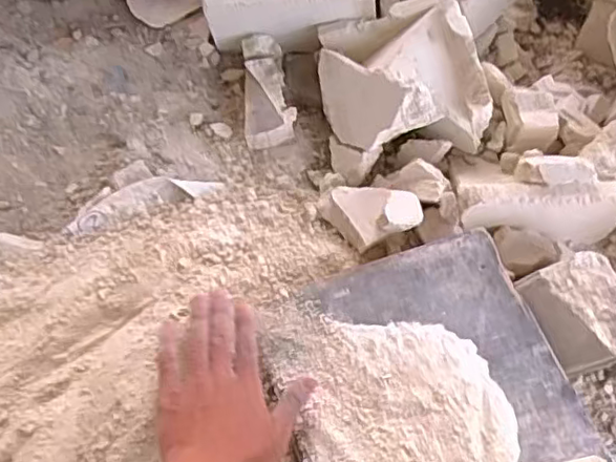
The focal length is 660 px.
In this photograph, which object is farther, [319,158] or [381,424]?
[319,158]

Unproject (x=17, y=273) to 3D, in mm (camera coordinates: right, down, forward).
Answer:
(-285, 42, 661)

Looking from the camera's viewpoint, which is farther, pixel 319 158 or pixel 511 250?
pixel 319 158

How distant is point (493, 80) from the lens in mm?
749

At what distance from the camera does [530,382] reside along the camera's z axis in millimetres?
577

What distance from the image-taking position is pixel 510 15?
860 millimetres

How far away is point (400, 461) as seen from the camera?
54.2 centimetres

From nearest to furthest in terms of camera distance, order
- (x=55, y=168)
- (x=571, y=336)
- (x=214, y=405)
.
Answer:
1. (x=214, y=405)
2. (x=571, y=336)
3. (x=55, y=168)

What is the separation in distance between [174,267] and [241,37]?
12.34 inches

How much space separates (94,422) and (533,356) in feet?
1.264

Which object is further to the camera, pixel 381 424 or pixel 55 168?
pixel 55 168

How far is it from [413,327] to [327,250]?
0.119 meters

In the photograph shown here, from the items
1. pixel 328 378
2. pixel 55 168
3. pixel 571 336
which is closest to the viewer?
pixel 328 378

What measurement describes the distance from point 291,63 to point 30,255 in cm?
37.4

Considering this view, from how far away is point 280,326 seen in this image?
1.961ft

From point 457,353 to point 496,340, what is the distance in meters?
0.041

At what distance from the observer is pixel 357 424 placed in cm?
55.8

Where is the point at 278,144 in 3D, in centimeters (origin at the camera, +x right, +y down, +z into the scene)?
(-3.3, -9.9, 75.1)

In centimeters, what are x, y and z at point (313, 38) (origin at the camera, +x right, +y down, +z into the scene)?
(0.6, -22.6, 77.3)

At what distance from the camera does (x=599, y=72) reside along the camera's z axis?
32.91 inches

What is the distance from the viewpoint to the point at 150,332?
1.920 ft

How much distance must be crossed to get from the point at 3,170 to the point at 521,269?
57.8 cm

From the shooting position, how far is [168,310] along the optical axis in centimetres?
59.9
